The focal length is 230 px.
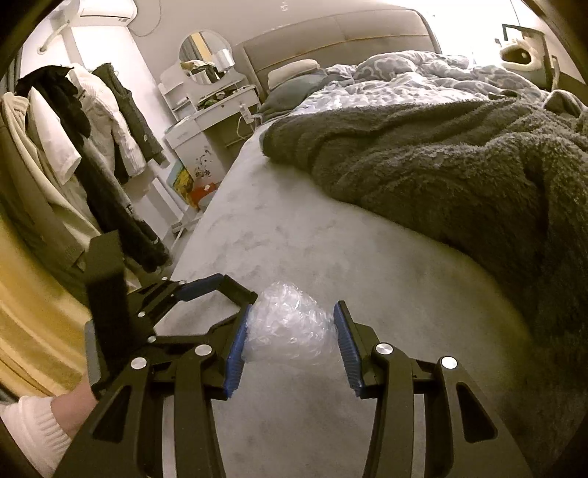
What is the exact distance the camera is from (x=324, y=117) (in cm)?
29.8

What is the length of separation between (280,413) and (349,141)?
1.040 ft

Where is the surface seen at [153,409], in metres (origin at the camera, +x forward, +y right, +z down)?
(0.046, -0.043, 0.050)

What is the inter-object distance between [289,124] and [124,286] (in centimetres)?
35.1

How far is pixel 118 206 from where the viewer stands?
1.929ft

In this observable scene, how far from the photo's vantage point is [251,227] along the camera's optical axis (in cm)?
33.3

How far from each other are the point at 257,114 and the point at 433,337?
1.19m

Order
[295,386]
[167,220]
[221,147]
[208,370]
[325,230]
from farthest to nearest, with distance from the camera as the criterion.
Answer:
[221,147] → [167,220] → [325,230] → [295,386] → [208,370]

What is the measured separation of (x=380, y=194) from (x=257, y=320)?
0.19 meters

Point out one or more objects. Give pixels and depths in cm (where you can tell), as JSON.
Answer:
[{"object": "rack", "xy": [92, 139]}, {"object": "white sleeve", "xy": [33, 426]}, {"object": "patterned duvet", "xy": [404, 77], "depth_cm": 67.1}, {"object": "round mirror", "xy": [206, 48]}]

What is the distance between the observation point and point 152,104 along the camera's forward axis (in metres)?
1.25

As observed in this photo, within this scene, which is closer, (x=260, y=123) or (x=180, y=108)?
(x=260, y=123)

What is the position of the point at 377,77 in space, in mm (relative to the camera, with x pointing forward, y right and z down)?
(918, 467, -940)

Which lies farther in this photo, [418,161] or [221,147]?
[221,147]

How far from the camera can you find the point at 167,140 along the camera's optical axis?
4.581ft

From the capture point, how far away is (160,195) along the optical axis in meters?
1.27

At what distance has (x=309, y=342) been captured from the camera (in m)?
0.09

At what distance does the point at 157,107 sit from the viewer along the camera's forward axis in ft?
4.29
